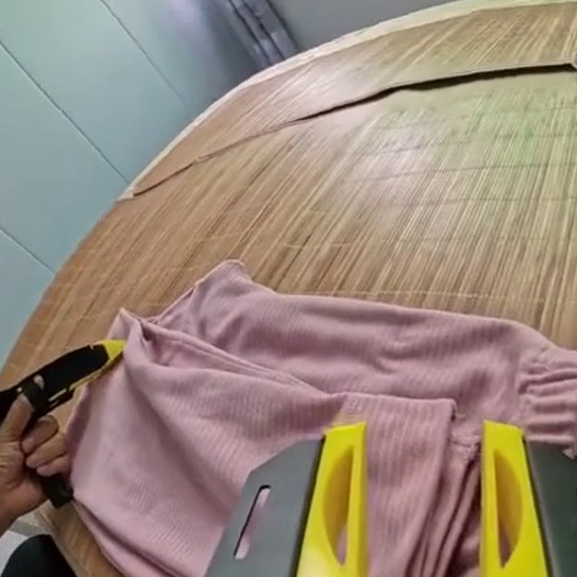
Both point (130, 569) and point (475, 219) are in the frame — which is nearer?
point (130, 569)

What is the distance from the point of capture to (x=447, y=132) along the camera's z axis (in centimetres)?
49.5

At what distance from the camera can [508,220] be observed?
0.321 meters

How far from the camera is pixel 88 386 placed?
0.505 metres

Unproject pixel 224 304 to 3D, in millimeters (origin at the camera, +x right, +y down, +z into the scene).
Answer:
(-61, 13, 406)

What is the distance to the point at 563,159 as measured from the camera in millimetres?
346

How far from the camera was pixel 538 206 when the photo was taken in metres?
0.315

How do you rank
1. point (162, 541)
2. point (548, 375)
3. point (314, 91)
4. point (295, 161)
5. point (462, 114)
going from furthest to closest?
point (314, 91)
point (295, 161)
point (462, 114)
point (162, 541)
point (548, 375)

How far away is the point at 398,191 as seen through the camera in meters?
0.444

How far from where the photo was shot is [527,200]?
1.075ft

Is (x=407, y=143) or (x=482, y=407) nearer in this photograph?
(x=482, y=407)

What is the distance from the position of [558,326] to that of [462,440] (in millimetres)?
113

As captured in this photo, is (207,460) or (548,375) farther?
(207,460)

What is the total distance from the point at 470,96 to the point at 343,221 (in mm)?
305

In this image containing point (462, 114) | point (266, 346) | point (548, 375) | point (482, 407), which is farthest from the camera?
point (462, 114)

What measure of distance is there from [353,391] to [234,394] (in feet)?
0.302

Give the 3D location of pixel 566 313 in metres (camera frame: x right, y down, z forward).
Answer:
(0.178, 0.005, 0.226)

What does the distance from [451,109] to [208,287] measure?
15.94 inches

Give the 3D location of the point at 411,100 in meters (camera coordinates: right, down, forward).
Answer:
(0.171, -0.317, 0.639)

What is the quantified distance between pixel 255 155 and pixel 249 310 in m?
0.540

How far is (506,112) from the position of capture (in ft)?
1.536

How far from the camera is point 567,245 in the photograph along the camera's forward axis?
26.6cm

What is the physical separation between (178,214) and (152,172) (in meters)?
0.669
